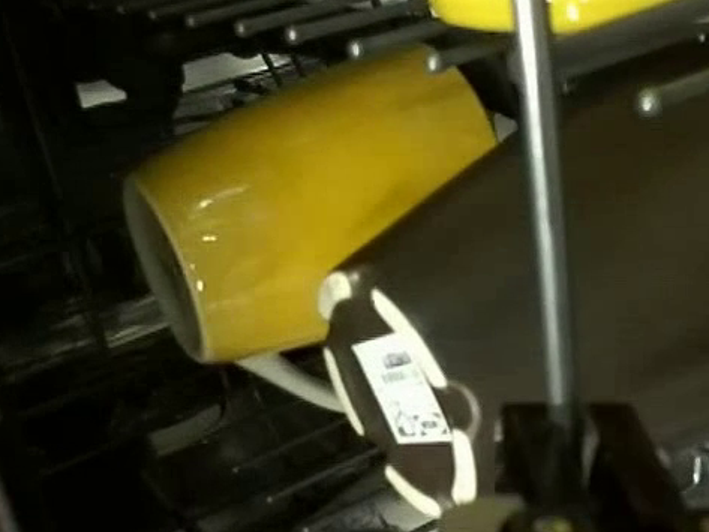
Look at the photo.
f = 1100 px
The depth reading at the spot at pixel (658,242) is 24.0 centimeters.
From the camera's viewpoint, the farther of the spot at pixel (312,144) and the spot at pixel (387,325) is the spot at pixel (312,144).
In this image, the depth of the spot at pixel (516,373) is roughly 22.8 centimeters.
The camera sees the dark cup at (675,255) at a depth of 23.8 centimeters.
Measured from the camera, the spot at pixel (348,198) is 31.0 centimeters away.
